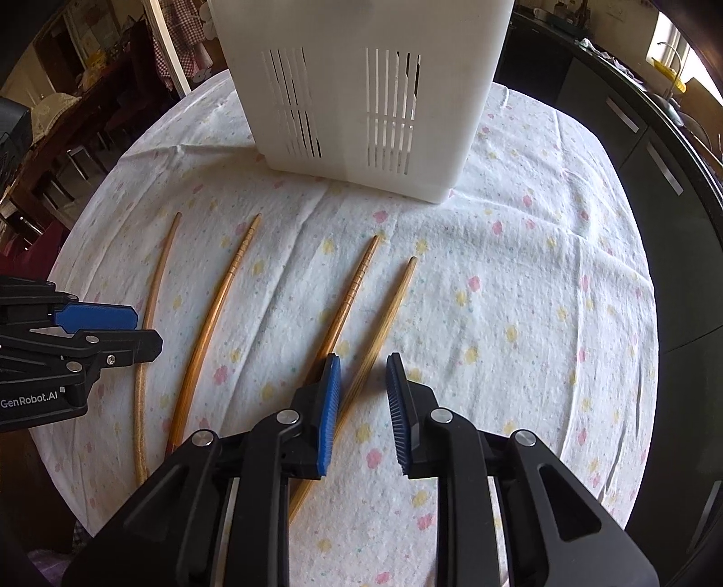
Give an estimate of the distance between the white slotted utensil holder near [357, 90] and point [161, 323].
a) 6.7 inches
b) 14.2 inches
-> a
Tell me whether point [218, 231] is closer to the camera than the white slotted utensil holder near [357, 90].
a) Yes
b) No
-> b
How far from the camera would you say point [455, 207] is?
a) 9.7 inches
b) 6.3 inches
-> b
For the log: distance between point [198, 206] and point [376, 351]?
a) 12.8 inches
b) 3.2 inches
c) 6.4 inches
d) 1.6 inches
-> c
